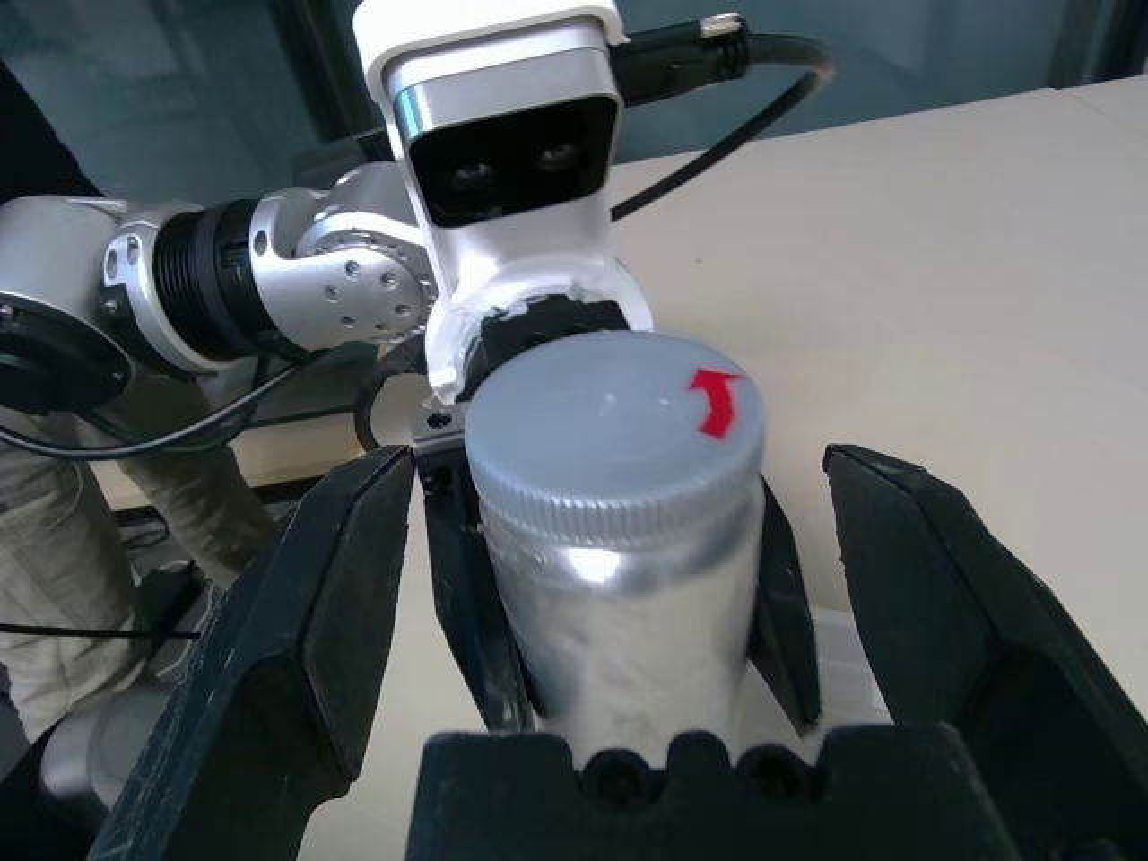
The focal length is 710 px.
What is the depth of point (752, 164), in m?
0.627
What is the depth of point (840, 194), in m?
0.545
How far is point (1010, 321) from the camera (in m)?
0.392
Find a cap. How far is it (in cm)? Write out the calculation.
Pixel: (612, 438)
Endpoints: (465, 439), (763, 439)
Span in pixels = 763 - 465 = 298 px
Physical span: about 4.8 cm
Depth = focal length * physical span / span in pixels = 710 * 4.8 / 298 = 11.4 cm
